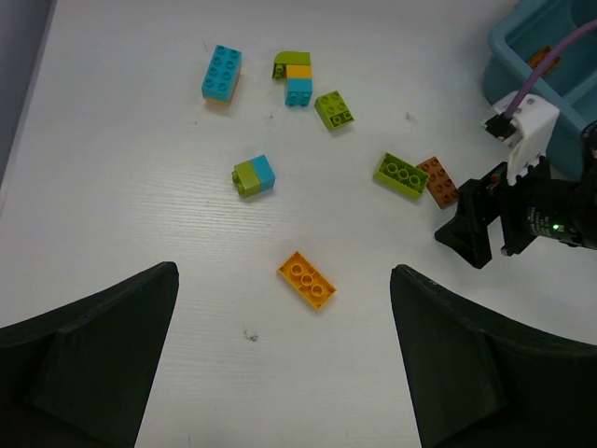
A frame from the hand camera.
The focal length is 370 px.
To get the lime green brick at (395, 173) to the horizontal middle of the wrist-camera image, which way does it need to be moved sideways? Left
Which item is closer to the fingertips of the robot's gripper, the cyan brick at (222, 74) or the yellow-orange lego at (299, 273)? The yellow-orange lego
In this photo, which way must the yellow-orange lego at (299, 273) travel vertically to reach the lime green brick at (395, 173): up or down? Up
